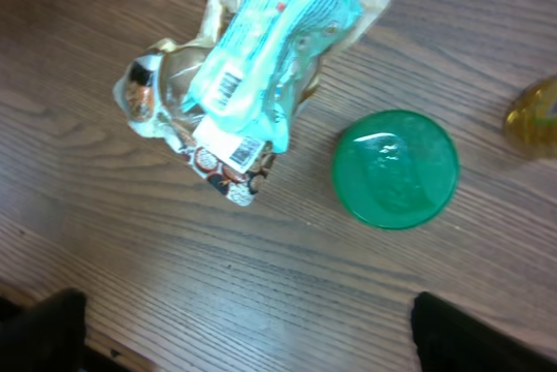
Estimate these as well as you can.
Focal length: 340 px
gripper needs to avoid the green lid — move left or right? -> left
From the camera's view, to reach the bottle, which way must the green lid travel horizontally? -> right
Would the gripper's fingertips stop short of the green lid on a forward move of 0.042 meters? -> yes
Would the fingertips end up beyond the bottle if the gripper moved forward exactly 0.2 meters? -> yes
